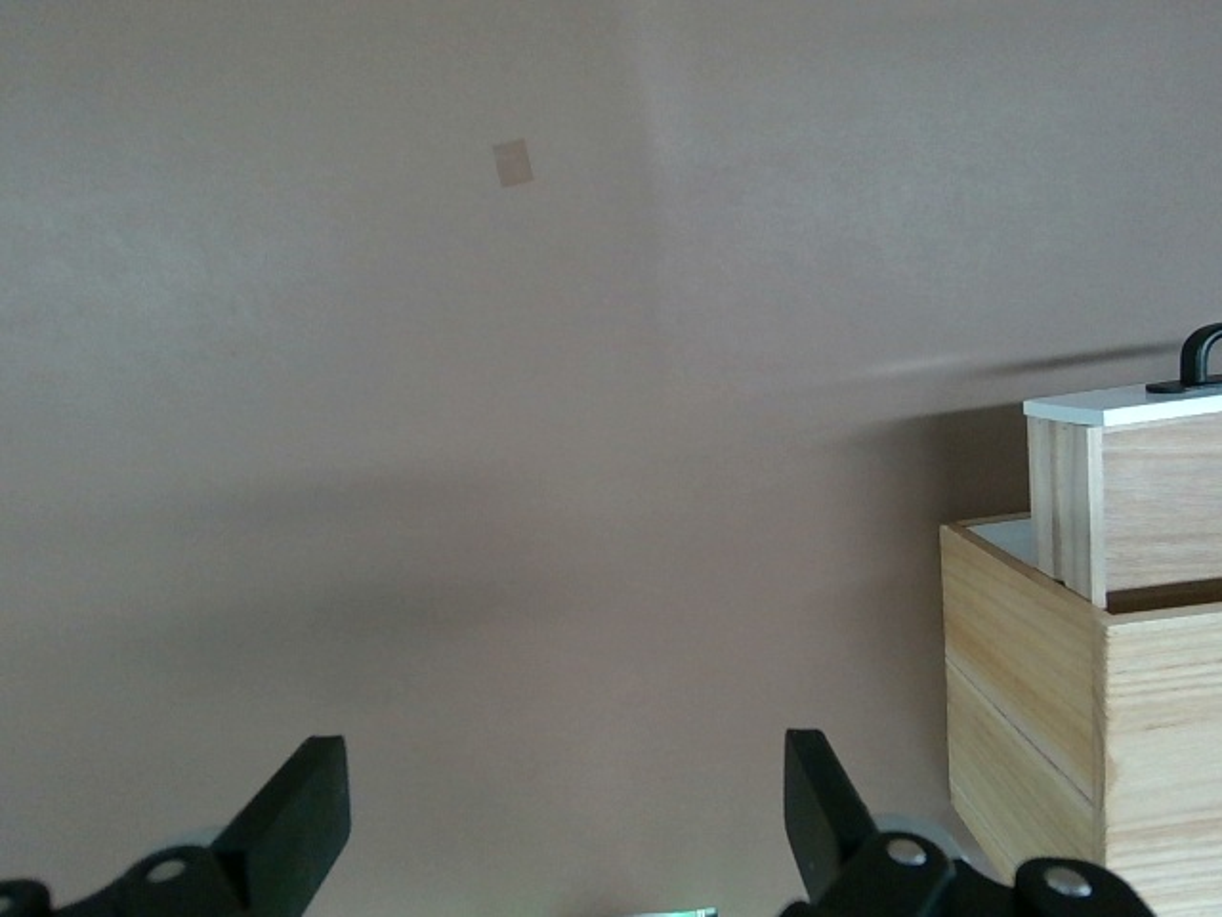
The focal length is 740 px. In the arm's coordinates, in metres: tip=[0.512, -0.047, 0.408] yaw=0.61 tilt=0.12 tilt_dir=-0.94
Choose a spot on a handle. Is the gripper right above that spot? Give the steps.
Handle: at (1194, 354)
Spot straight below the gripper: (601, 434)
Gap right in the image: about 0.333 m
Gap up in the image: about 0.064 m
Image right, in the arm's axes = (cos(yaw), sin(yaw)) = (cos(0.61), sin(0.61)) = (0.820, 0.573)
Image up, in the arm's axes = (-sin(yaw), cos(yaw)) = (-0.573, 0.820)
Move = gap right * image right + gap up * image up = 0.333 * (0.820, 0.573) + 0.064 * (-0.573, 0.820) = (0.236, 0.243) m
Goal = tip + move = (0.512, -0.047) + (0.236, 0.243) = (0.748, 0.196) m
Distance to move = sqrt(0.236^2 + 0.243^2) = 0.339 m
Lined up (within 0.02 m)? 0.339 >= 0.02, so no
